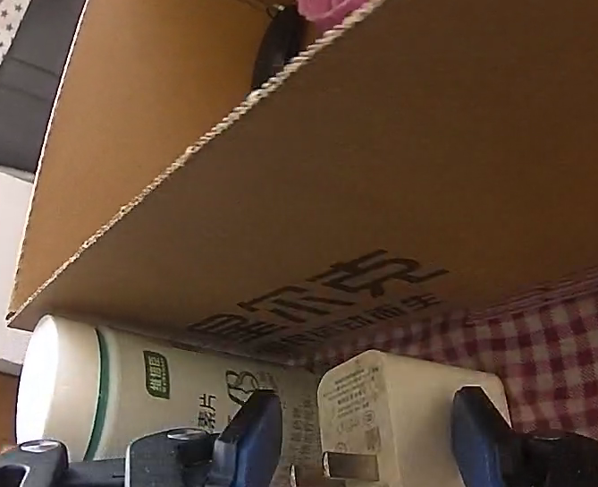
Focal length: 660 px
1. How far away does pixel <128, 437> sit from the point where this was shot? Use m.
About 0.182 meters from the camera.
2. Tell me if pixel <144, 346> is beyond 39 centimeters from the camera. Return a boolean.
False
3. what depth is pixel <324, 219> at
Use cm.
It's roughly 13.9 centimeters from the lens.
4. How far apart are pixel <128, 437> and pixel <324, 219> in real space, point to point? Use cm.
About 9.1 centimeters.
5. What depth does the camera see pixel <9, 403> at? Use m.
0.949 meters.
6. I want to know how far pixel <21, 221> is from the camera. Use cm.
Approximately 94.2 centimeters.
